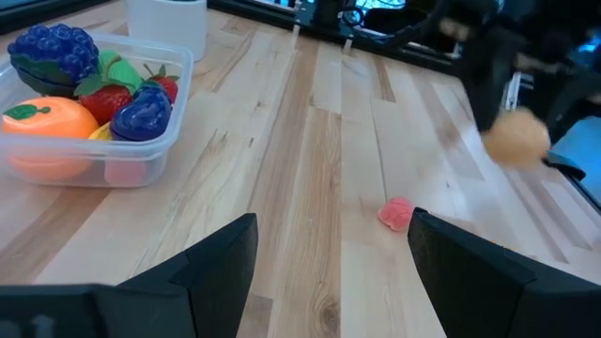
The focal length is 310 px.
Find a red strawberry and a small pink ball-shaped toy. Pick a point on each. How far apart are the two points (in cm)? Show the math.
Red strawberry: at (105, 94), depth ≈ 21.7 cm
Small pink ball-shaped toy: at (395, 214), depth ≈ 25.5 cm
Offset across the image ≈ 23.8 cm
Depth offset = 25.5 - 21.7 = 3.8 cm
Distance = sqrt(offset across the image^2 + depth offset^2) = sqrt(23.8^2 + 3.8^2) = 24.1 cm
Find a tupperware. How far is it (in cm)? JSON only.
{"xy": [109, 163], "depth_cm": 20.0}
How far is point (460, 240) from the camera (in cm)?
7.9
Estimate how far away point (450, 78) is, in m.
0.63
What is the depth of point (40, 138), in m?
0.17
